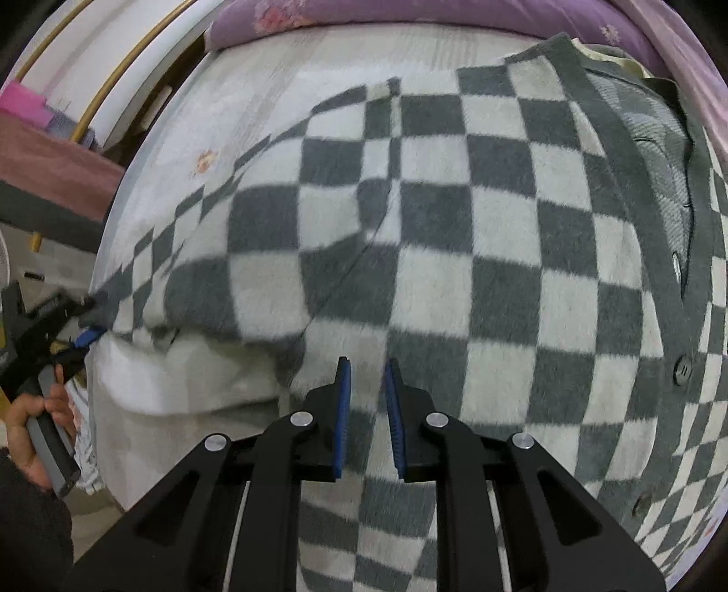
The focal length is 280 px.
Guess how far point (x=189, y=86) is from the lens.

roughly 34.5 centimeters

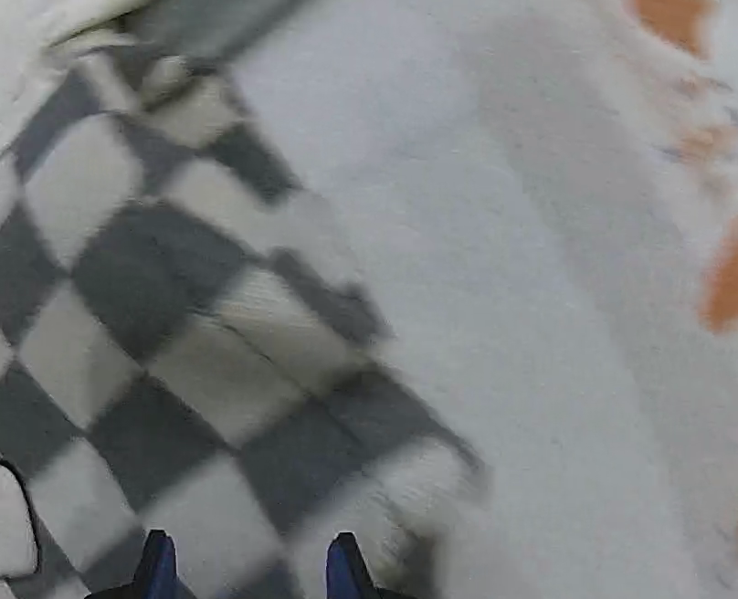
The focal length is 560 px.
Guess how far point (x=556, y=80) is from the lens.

roughly 27.7 centimeters

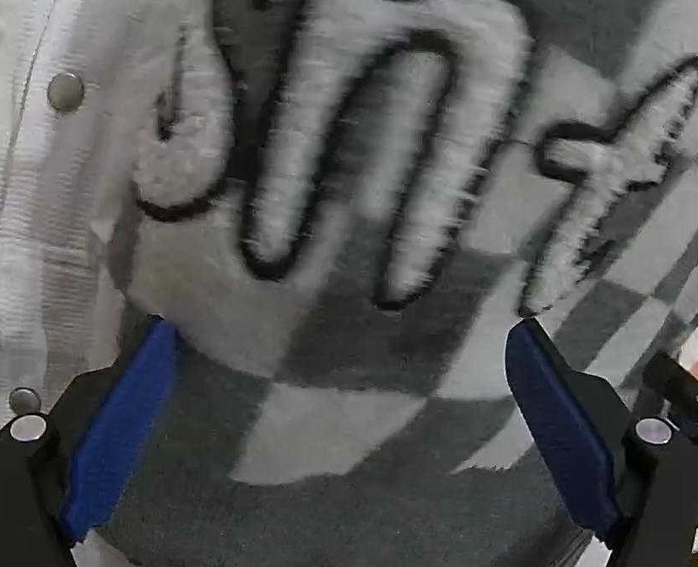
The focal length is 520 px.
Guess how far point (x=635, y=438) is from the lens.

roughly 7.7 centimeters

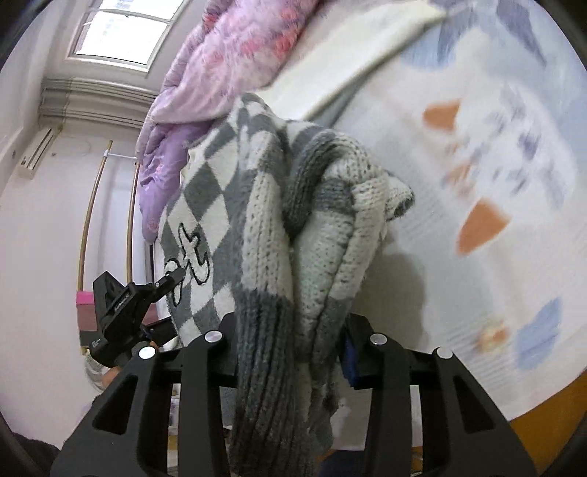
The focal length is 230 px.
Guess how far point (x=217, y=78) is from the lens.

roughly 51.9 centimeters

